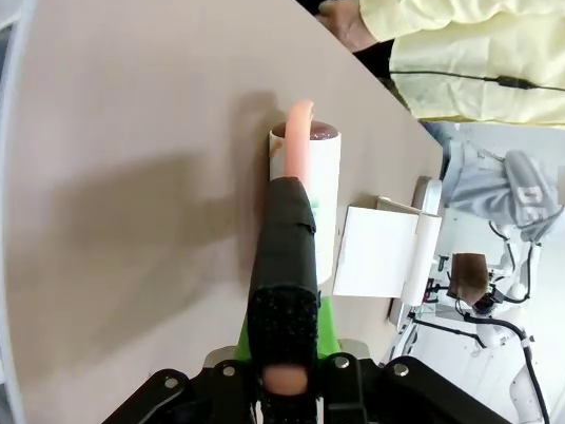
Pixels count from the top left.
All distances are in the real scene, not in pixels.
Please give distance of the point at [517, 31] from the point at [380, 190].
33.0 centimetres

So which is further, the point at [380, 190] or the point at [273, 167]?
The point at [380, 190]

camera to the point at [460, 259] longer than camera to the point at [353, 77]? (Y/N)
Y

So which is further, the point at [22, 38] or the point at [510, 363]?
The point at [510, 363]

